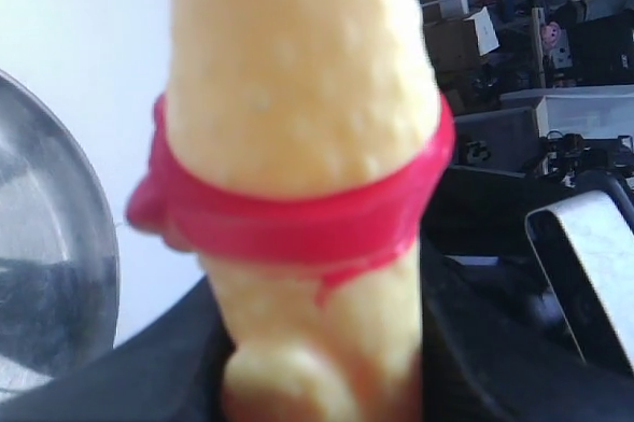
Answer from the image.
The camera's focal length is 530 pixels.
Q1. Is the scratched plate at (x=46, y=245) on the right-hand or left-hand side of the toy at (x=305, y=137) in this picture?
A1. left

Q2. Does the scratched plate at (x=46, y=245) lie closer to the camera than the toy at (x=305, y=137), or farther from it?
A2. farther

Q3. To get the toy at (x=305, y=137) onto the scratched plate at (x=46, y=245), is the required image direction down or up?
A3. down

